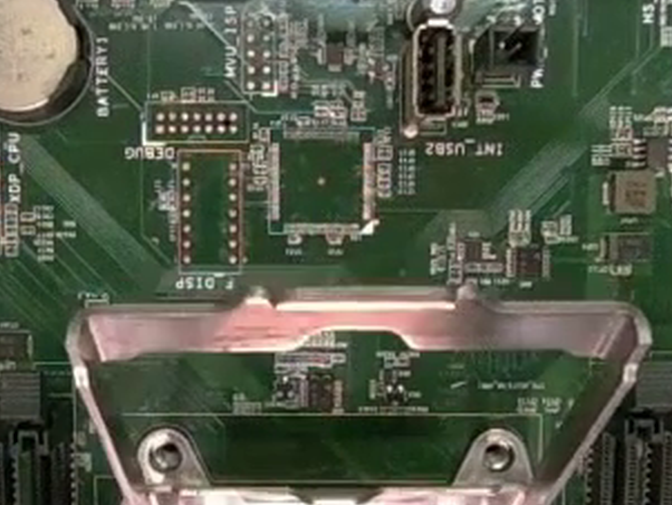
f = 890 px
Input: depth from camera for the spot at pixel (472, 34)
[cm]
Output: 15.0 cm or so.
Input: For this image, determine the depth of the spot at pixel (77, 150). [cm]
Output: Depth: 14.6 cm.
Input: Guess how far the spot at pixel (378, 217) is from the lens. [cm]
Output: 14.9 cm, roughly.
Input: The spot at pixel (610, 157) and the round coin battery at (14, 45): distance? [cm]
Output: Somewhere around 9.8 cm.
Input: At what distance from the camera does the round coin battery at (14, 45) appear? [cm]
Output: The camera is 14.0 cm from the round coin battery at (14, 45).
